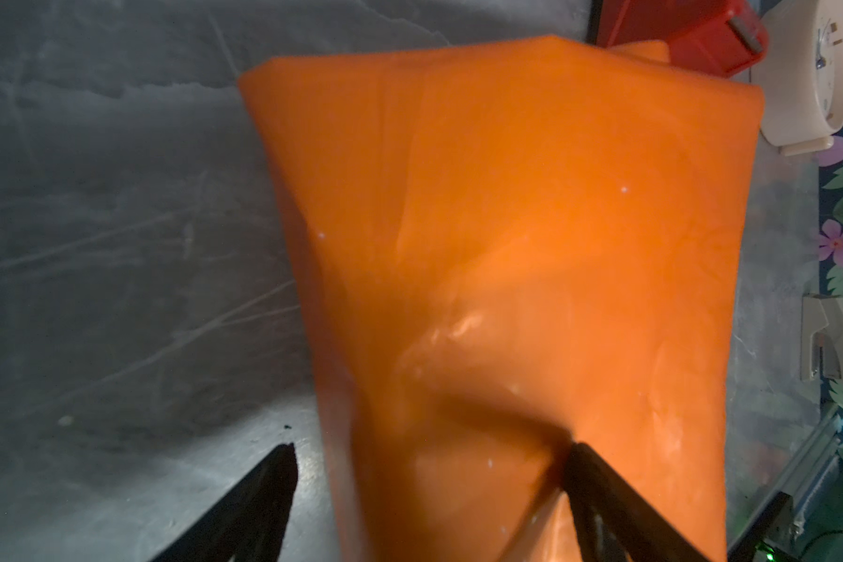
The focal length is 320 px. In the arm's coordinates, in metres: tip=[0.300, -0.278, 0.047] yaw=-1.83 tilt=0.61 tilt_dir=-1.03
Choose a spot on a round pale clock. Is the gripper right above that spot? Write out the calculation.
Round pale clock: pixel (811, 76)
Going straight down, the gripper lands at: (432, 464)
Gap right in the picture ≈ 0.320 m
Gap up in the picture ≈ 0.185 m
Picture right, in the arm's axes = (cos(yaw), sin(yaw)) = (cos(-1.83), sin(-1.83)) = (-0.256, -0.967)
Picture up, in the arm's axes = (-sin(yaw), cos(yaw)) = (0.967, -0.256)
Move = gap right * picture right + gap up * picture up = 0.320 * (-0.256, -0.967) + 0.185 * (0.967, -0.256) = (0.097, -0.357) m
Target = tip + move = (0.300, -0.278) + (0.097, -0.357) = (0.397, -0.635) m
Distance to move = sqrt(0.097^2 + (-0.357)^2) = 0.370 m
Lined up (within 0.02 m)? 0.370 >= 0.02, so no
